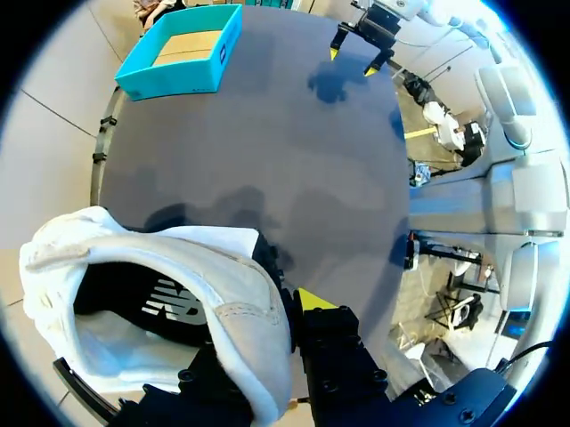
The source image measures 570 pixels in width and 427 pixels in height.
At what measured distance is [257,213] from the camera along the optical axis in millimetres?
444

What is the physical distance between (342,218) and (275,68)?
508mm

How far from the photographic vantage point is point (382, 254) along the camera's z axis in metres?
0.508

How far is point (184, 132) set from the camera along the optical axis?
0.409 metres

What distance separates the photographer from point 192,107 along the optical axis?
0.411 meters

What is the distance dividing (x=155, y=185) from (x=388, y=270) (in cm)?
71.5

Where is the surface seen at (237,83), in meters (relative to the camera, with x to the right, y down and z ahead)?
(-0.134, -0.393, 0.434)

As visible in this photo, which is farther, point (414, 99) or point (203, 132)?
point (414, 99)

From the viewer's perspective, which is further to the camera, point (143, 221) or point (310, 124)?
point (310, 124)

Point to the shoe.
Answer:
(160, 294)

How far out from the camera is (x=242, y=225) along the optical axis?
43.7 cm

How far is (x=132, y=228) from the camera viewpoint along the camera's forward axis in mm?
380

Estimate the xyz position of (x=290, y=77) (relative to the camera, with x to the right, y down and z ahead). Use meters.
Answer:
(0.022, -0.432, 0.463)

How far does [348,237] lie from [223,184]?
35.1 centimetres

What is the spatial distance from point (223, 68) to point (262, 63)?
4.84 inches

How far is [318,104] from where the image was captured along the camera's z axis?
477mm

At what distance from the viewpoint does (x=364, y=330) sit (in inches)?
19.70

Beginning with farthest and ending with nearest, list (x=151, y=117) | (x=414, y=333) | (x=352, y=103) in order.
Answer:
(x=414, y=333) → (x=352, y=103) → (x=151, y=117)
